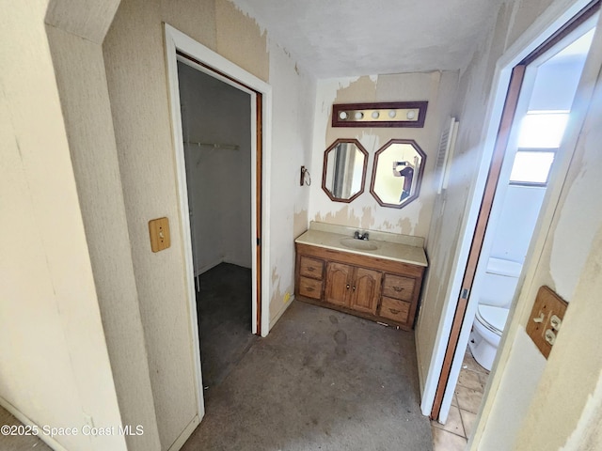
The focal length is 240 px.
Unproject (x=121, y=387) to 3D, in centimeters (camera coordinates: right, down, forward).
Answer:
(-66, 59, 86)

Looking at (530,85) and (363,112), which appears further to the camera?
(363,112)

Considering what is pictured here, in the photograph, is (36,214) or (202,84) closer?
(36,214)

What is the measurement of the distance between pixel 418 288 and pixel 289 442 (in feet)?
4.99

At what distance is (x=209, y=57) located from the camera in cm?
112

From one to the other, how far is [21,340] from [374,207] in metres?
2.65

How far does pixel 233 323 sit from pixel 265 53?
223 cm

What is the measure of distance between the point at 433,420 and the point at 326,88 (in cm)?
288

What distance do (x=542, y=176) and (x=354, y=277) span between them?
5.80ft

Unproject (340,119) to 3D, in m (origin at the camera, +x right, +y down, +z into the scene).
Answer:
(0.42, -1.11, 2.47)

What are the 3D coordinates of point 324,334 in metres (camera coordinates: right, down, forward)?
(0.21, 1.00, 2.18)

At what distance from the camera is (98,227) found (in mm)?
705

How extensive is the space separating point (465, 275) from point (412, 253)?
1066 millimetres

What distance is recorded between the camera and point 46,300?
0.89m

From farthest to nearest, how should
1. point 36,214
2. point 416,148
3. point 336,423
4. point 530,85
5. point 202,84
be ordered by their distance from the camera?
point 202,84 > point 416,148 > point 336,423 > point 530,85 > point 36,214

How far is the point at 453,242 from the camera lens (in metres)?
1.36

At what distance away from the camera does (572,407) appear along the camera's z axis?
394mm

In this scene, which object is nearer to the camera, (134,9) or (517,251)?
(134,9)

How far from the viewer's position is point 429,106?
2.19m

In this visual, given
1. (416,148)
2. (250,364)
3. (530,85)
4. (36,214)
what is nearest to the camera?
(36,214)

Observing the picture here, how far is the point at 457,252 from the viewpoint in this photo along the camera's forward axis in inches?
48.8

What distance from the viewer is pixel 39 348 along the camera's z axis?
1.02m

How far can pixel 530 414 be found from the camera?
52 cm
